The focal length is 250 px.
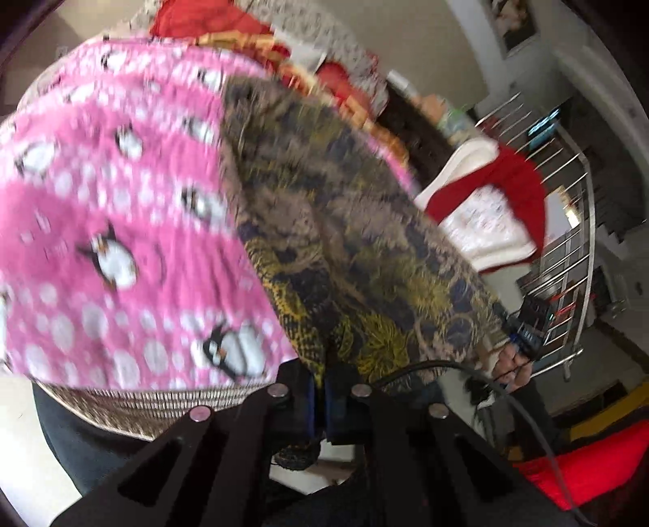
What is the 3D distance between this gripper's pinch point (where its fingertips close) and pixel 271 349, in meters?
0.080

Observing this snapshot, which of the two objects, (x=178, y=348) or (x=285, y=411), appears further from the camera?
(x=178, y=348)

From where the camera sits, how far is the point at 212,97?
0.293 metres

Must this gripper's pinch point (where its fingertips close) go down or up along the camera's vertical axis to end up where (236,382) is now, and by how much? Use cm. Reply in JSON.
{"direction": "down", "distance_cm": 4.2}

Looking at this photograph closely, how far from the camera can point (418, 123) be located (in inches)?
46.95

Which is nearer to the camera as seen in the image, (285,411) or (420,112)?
(285,411)

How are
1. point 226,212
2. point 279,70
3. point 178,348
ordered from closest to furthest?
point 178,348
point 226,212
point 279,70

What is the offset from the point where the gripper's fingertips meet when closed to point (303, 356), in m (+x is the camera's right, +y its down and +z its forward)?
(-0.004, -0.002, -0.032)

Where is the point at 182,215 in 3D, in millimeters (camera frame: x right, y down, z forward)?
(-118, -55, 196)

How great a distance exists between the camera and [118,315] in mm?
124

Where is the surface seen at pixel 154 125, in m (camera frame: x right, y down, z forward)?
(-0.184, -0.176, 0.203)

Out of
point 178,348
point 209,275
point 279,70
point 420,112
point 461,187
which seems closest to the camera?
point 178,348

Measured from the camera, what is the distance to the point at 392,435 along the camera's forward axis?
56mm

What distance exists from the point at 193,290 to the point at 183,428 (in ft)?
0.442

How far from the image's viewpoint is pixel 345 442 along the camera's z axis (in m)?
0.067

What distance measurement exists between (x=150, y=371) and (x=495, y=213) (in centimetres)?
102.7

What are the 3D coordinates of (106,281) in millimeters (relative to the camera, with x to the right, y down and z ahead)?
(-140, 3, 124)

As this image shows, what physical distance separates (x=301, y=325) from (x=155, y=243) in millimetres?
143

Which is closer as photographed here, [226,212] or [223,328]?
[223,328]

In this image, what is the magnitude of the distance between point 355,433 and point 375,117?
1551 millimetres

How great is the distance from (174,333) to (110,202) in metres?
0.122

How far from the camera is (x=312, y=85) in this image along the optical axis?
465 mm

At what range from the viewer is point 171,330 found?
0.149m

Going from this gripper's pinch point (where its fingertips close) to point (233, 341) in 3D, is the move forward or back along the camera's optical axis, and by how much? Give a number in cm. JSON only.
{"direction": "forward", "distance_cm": 4.8}

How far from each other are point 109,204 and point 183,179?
87mm

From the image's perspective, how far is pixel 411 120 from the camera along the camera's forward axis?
1.224 meters

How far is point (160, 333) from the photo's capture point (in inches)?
5.59
